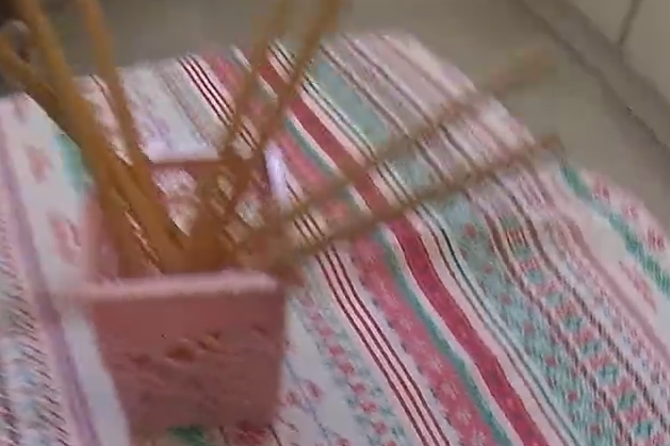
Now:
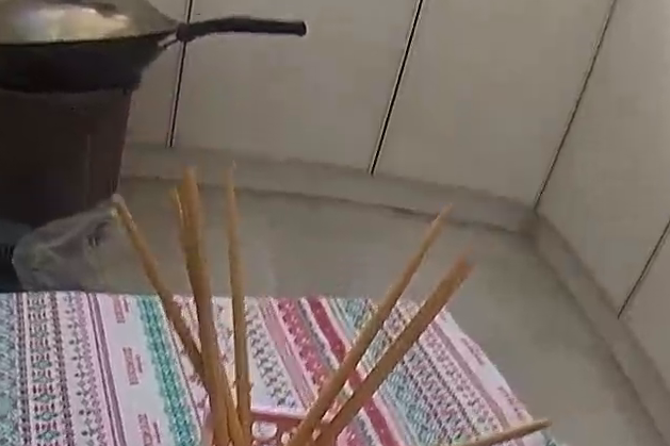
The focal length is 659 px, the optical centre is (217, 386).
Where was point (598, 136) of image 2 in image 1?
out of view
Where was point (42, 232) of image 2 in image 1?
out of view
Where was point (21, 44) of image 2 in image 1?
out of view
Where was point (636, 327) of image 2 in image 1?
[638, 62]
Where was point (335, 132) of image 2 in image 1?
out of view
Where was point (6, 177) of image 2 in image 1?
out of view
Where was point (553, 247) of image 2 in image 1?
out of view
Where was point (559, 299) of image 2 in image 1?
[548, 42]
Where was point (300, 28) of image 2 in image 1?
out of view
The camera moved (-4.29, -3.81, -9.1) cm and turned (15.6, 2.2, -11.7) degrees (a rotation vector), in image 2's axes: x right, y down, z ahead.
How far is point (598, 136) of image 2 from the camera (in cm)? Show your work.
In image 1: out of view, so can't triangulate
Estimated depth ≈ 108.5 cm
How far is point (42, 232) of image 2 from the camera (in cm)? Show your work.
In image 1: out of view, so can't triangulate
Estimated depth ≈ 79.5 cm
